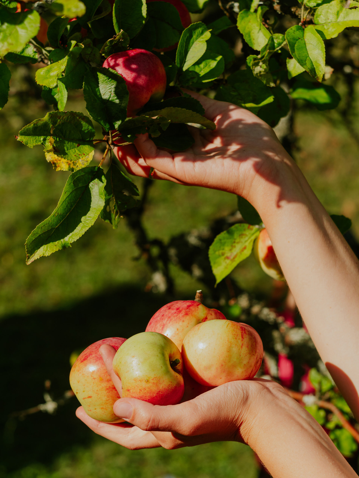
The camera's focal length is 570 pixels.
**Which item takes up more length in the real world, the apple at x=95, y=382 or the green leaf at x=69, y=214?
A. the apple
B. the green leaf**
B

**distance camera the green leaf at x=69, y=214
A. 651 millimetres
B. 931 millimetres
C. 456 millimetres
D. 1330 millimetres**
C

